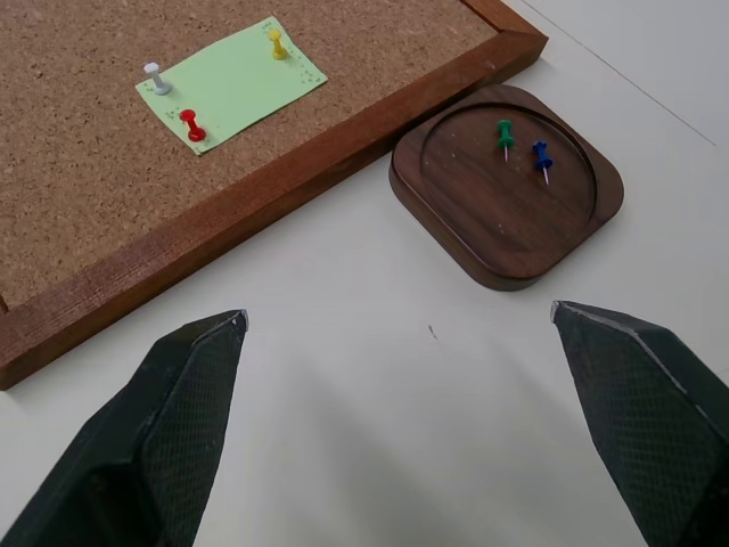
The scene depth at the green note at (231, 82) is 21.1 centimeters.
As the crow flies, the green note at (231, 82) to the tray at (508, 182) is 13.7 centimeters.
Relative to the camera, the tray at (508, 182) sits at a depth of 20.2 centimeters.
The z-distance from the camera to the surface at (442, 68) is 22.0 centimeters.
Measured in 3D, the distance from the surface at (395, 482) to the surface at (673, 368) is 11.5 centimeters.
The surface at (395, 482) has a depth from the camera of 15.9 centimeters.
